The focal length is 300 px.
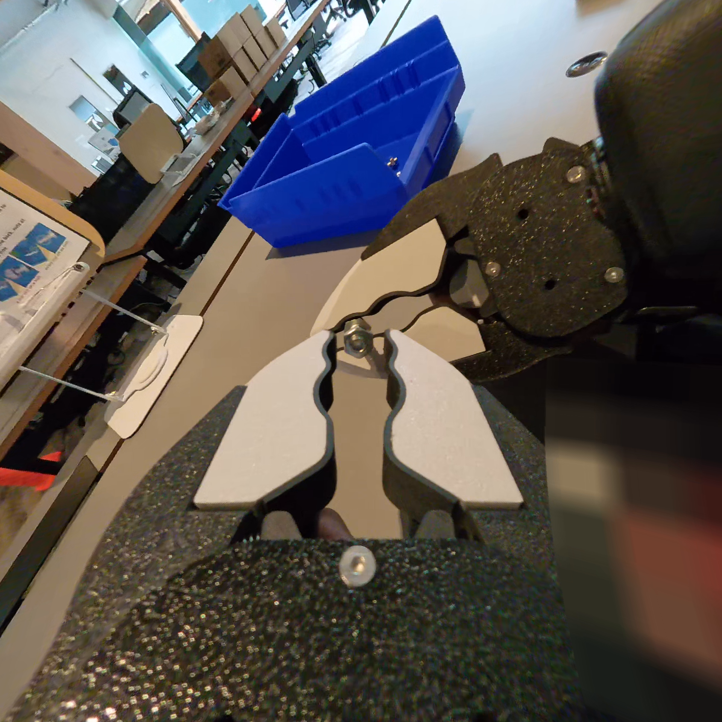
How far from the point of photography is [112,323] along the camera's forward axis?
4.930 ft

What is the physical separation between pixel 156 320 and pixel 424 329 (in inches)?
146.15

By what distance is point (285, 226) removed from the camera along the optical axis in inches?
17.36

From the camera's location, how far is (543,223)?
4.71 inches

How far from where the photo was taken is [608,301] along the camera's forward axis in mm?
115

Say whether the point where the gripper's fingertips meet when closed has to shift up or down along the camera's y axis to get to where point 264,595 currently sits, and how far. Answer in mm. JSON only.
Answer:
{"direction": "down", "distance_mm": 46}

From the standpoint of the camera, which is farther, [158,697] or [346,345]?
[346,345]

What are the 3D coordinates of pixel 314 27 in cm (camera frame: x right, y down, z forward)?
(-33.5, -242.4, 220.1)

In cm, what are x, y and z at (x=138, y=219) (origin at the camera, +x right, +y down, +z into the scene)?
(-130.3, -83.1, 177.7)

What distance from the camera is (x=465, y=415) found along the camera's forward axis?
85 millimetres

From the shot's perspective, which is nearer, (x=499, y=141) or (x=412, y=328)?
(x=412, y=328)

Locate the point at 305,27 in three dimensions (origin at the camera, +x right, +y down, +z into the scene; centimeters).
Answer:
(-38.0, -227.0, 206.3)

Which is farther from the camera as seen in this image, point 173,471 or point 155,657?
point 173,471

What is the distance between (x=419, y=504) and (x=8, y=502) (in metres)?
4.577

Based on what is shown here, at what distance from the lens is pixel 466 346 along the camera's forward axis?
0.140m

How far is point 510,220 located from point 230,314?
452 millimetres

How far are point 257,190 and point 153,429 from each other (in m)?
0.361

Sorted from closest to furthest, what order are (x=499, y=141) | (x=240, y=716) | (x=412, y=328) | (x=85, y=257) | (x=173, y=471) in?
(x=240, y=716)
(x=173, y=471)
(x=412, y=328)
(x=499, y=141)
(x=85, y=257)

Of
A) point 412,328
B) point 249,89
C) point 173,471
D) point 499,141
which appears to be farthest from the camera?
point 249,89

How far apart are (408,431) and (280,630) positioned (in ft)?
0.160

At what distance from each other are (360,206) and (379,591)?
14.64 inches

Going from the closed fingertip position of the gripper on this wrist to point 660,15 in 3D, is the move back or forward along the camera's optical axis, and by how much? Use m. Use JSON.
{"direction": "back", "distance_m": 0.098}

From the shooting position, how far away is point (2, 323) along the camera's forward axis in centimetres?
43.1

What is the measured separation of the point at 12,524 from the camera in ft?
8.480

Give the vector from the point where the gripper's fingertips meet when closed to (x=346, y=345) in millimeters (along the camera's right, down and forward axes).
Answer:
(-8, 1, 15)

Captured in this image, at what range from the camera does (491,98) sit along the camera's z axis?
38.7 cm

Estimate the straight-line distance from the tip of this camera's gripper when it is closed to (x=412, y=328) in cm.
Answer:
2.7
